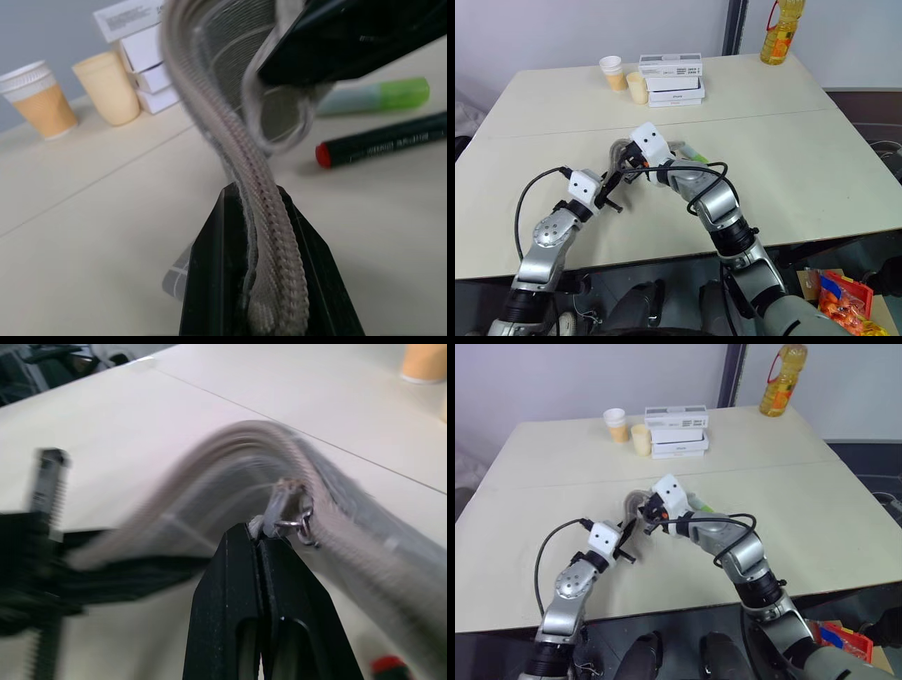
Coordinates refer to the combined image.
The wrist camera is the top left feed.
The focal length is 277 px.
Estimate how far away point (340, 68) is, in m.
0.077
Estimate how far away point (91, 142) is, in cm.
35.4
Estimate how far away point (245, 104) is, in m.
0.101
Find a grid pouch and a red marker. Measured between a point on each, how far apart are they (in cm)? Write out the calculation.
Grid pouch: pixel (230, 133), depth ≈ 6.5 cm
Red marker: pixel (384, 140), depth ≈ 18.1 cm
Difference across the image ≈ 10.5 cm
Depth difference = 18.1 - 6.5 = 11.6 cm
Total distance = √(difference across the image² + depth difference²) = √(10.5² + 11.6²) = 15.6 cm
